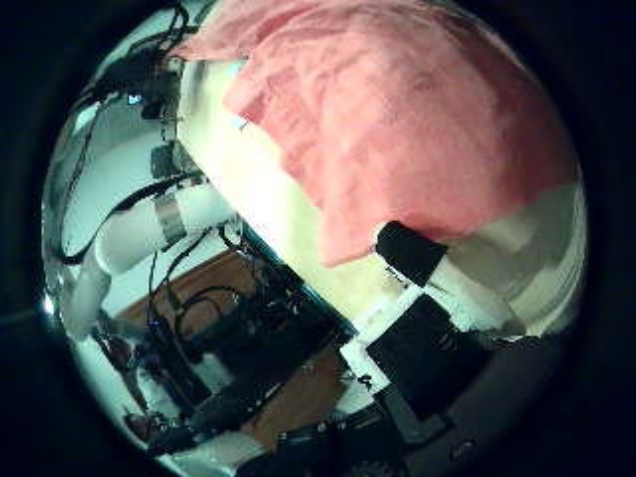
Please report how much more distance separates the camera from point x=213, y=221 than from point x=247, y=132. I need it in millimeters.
approximately 143 millimeters

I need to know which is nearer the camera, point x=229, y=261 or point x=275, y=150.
point x=275, y=150

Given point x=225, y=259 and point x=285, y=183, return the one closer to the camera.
point x=285, y=183

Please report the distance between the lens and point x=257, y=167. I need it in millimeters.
approximately 144 millimeters

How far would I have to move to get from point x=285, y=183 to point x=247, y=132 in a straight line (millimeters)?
approximately 78 millimeters

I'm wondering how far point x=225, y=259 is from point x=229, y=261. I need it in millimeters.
approximately 47 millimeters

